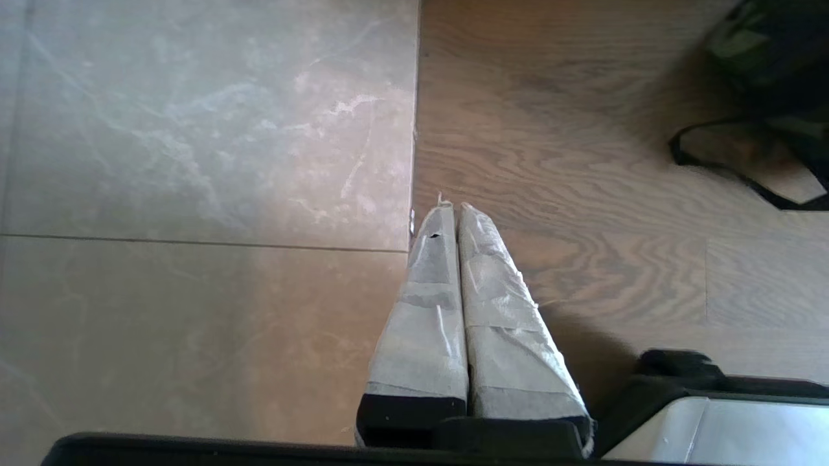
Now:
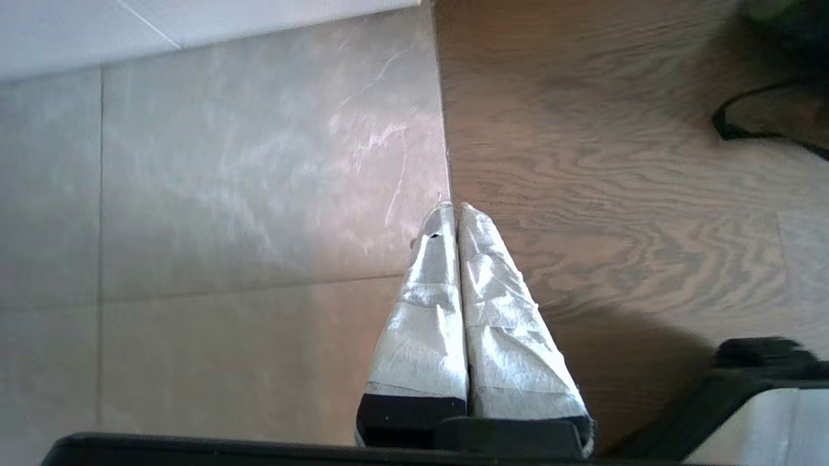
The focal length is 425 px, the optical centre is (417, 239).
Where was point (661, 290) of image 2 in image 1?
[598, 296]
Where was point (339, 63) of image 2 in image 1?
[314, 19]
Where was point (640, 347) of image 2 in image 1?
[571, 348]
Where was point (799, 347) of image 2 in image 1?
[710, 361]
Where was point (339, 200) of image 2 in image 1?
[296, 164]
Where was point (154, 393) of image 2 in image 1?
[58, 344]
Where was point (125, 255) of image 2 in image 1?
[40, 187]
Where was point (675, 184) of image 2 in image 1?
[625, 199]
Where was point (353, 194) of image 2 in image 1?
[311, 160]
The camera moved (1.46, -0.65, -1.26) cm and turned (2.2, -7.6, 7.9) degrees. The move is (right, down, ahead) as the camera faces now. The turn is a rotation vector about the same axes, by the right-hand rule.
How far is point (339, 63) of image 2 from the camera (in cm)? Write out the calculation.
Match in image 1: (314, 19)
Lens distortion: small
Corrected for the turn = (314, 19) rotated by (-2.2, 7.6, -7.9) degrees = (347, 56)
Parallax in x = 347 - 339 = 8 px, too small to triangulate
Estimated depth: about 68.2 cm
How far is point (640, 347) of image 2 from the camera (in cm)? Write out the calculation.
Match in image 1: (571, 348)
Lens distortion: small
Corrected for the turn = (571, 348) rotated by (-2.2, 7.6, -7.9) degrees = (656, 345)
Parallax in x = 656 - 640 = 16 px
Pixels from centre = 656 - 417 = 239 px
Depth = (focal length * move right - pixels from centre * move ahead) / parallax = (425 * 1.46 - 239 * (-1.26)) / 16 = (620.5 - (-301.14)) / 16 = 921.64 / 16 = 57.6 cm
